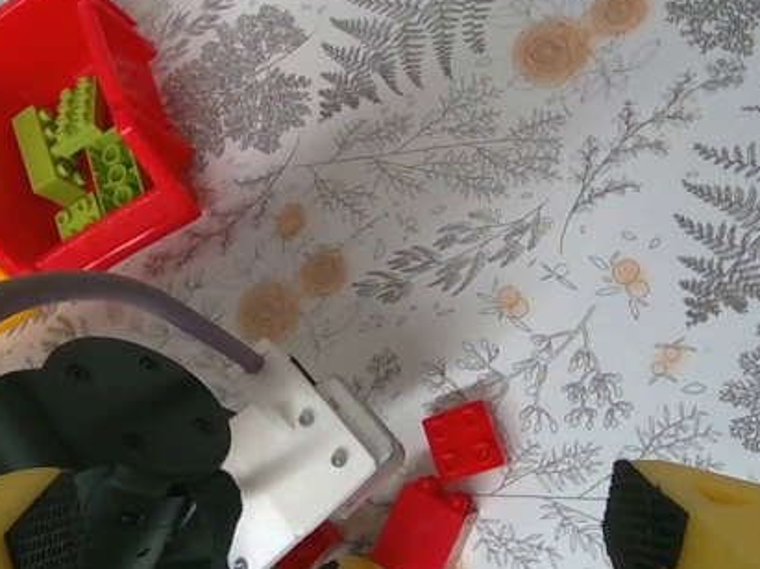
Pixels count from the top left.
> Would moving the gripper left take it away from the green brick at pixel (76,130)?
No.
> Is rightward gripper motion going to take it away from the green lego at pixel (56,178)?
Yes.
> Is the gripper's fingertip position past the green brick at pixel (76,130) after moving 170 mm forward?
No.
